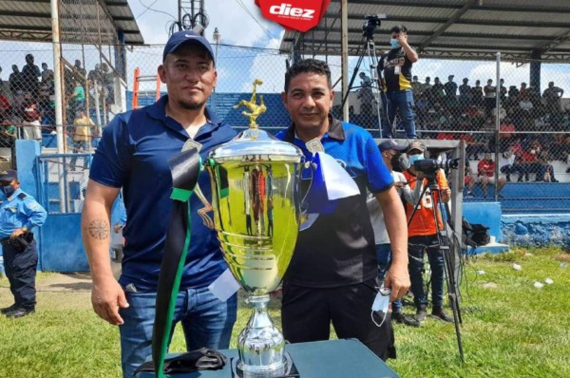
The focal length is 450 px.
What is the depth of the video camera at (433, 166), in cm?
343.0
